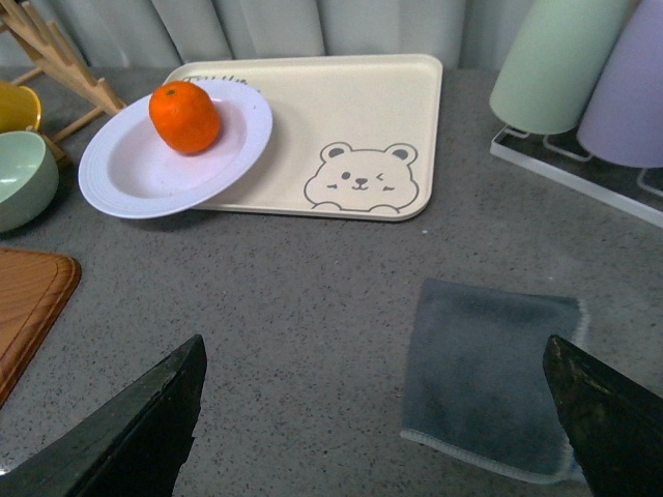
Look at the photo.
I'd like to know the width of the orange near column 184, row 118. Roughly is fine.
~0.07 m
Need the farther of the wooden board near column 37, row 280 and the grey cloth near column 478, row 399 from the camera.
the wooden board
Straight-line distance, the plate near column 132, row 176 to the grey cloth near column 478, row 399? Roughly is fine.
~0.43 m
